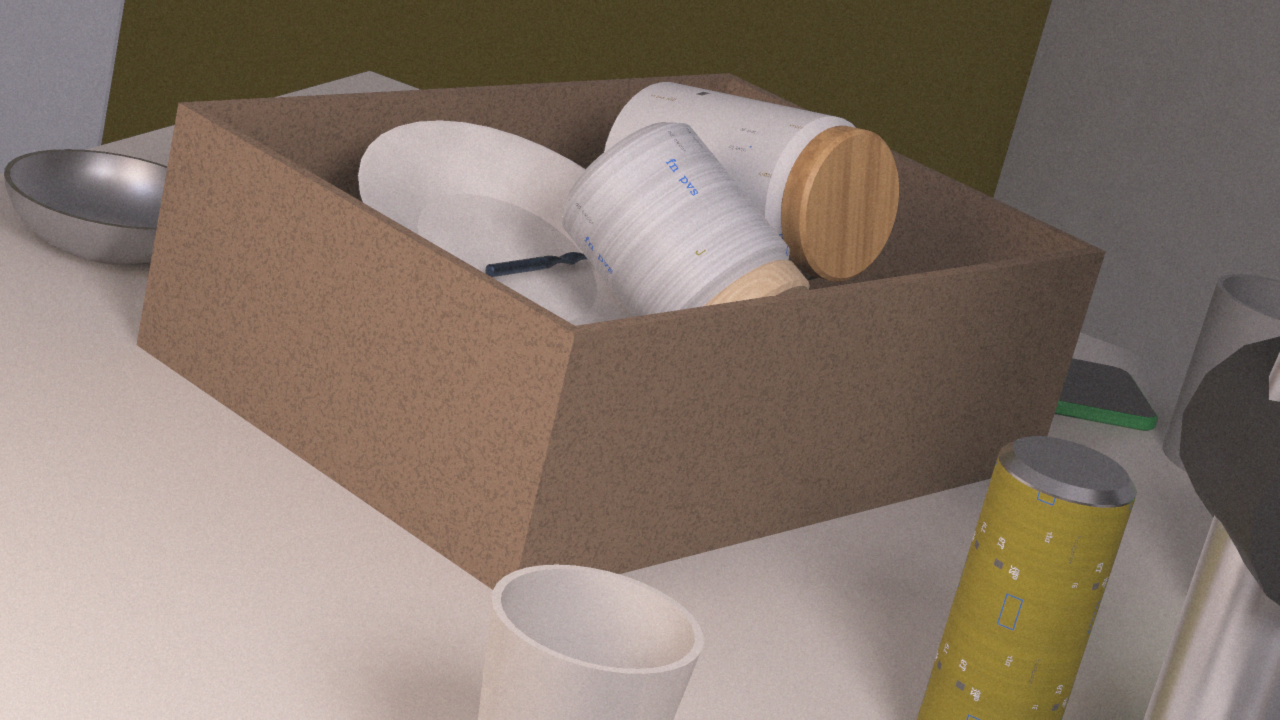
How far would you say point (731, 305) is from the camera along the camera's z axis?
42.58 inches

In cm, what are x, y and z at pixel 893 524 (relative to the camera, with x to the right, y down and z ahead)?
(11.9, 7.7, 121.5)

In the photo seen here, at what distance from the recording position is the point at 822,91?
4.313 m

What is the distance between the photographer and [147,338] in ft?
3.929

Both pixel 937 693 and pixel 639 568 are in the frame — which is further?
pixel 639 568

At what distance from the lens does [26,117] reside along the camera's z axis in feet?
8.414

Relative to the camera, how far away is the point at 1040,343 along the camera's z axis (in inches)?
50.24

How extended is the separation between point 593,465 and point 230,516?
152 mm

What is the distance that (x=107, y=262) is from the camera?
1278 mm

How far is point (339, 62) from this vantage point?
3.813 metres

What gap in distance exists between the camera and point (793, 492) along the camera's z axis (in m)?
1.170

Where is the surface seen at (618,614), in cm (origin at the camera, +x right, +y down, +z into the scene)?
(-0.7, 8.6, 87.1)

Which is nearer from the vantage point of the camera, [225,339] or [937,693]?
[937,693]

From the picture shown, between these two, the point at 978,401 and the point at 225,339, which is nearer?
the point at 225,339

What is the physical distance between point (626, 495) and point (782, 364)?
0.317 ft

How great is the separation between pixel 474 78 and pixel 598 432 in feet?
9.667

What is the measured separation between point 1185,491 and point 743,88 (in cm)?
32.5
